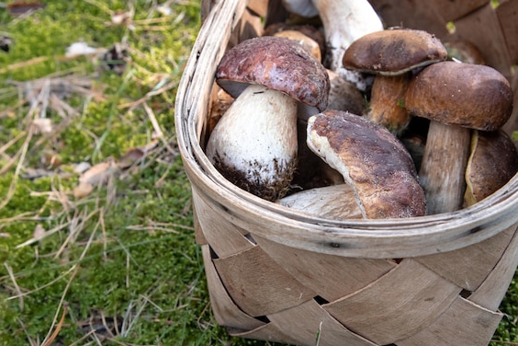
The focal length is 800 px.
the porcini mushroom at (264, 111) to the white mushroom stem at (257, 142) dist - 2.4 cm
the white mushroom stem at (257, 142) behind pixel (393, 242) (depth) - 12.3 cm
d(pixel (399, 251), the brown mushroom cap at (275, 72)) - 16.8 cm
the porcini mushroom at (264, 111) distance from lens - 59.9 cm
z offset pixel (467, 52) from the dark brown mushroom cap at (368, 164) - 17.2 cm
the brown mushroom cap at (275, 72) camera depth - 57.2 cm
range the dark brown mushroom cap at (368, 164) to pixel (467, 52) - 23.3 cm
